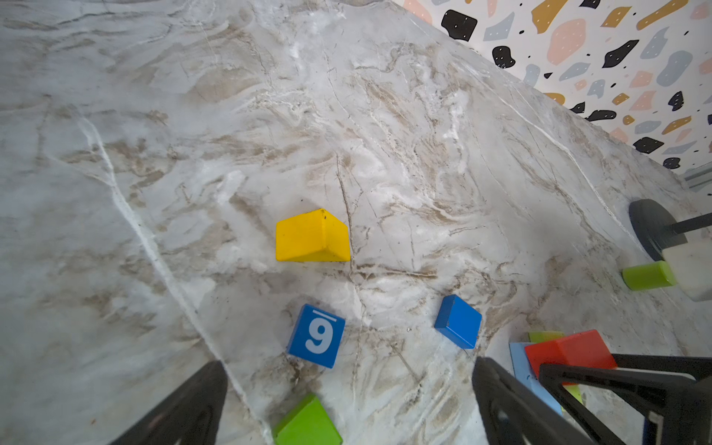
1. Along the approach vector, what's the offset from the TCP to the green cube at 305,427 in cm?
Estimated 2.1 cm.
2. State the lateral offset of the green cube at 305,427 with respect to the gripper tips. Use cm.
Close to 2.6 cm left.
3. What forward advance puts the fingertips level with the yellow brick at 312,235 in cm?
Approx. 9.4 cm.
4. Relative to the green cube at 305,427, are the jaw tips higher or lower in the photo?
In the photo, the jaw tips appear higher than the green cube at 305,427.
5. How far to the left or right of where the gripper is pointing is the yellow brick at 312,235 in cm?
Roughly 2.5 cm left.
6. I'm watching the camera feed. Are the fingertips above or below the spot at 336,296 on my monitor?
In the picture, the fingertips are below the spot at 336,296.
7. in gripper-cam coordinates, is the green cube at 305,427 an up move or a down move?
The answer is down.
